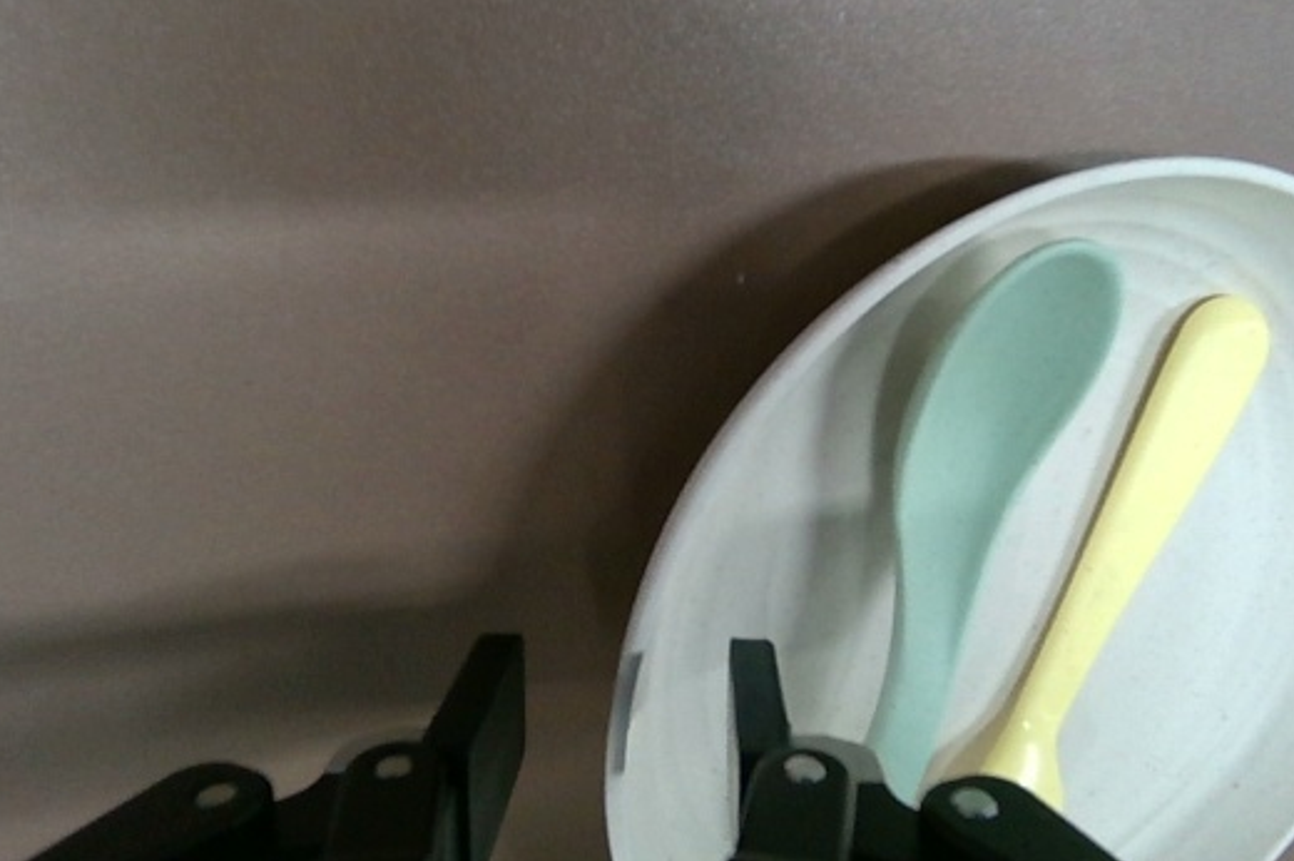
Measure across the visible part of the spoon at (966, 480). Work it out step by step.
Physical span ≈ 9.0 cm
Edge pixels: (884, 676), (1066, 245)
Span in pixels = √((1066 - 884)² + (676 - 245)²) = 468 px
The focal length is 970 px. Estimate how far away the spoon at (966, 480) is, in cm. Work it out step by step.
Distance from the camera = focal length × physical span / span in pixels = 970 × 9.0 / 468 = 18.7 cm
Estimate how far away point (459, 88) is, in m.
0.142
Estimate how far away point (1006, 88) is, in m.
0.176
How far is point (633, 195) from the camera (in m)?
0.156
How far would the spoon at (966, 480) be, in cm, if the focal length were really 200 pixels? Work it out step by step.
Distance from the camera = focal length × physical span / span in pixels = 200 × 9.0 / 468 = 3.8 cm
